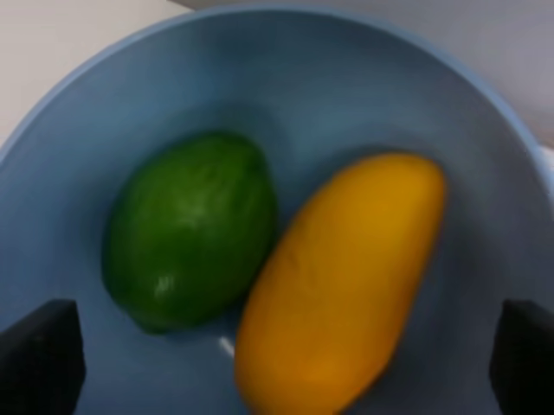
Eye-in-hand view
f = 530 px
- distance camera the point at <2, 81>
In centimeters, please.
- roughly 25.7 centimeters
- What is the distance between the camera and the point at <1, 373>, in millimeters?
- roughly 84 millimeters
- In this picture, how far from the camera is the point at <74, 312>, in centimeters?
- roughly 10.7 centimeters
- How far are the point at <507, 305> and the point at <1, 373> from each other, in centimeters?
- roughly 9.7 centimeters
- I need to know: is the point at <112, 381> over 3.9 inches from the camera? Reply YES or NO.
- YES
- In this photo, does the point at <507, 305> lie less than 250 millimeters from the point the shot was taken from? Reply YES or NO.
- YES
